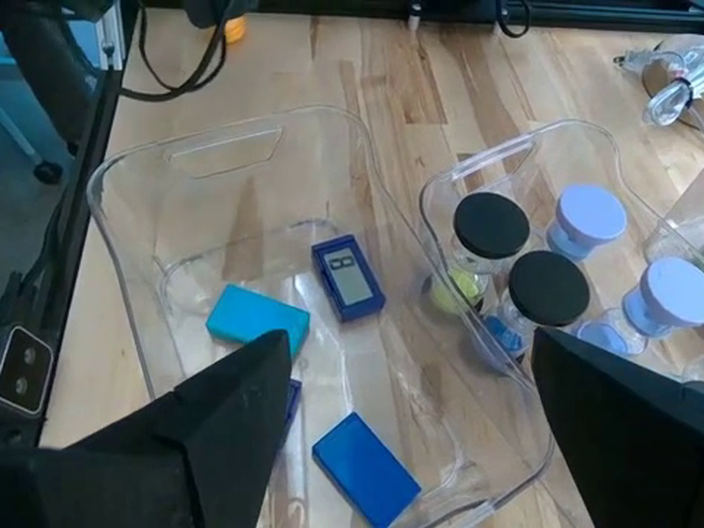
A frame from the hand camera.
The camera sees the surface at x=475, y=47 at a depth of 56 centimetres.
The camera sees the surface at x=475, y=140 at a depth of 47 centimetres.
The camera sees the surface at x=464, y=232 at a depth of 28 centimetres.
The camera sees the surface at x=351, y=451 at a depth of 29 centimetres.
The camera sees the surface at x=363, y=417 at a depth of 32 centimetres.
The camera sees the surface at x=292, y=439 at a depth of 31 centimetres.
